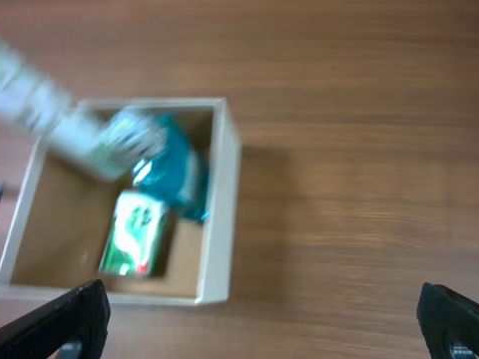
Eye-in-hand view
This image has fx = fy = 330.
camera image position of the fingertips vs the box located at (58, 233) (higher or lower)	lower
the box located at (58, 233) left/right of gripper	left
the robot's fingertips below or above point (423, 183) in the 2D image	below
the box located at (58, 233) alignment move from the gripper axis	0.23 meters left / 0.13 meters down
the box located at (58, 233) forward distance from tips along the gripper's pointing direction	0.21 meters
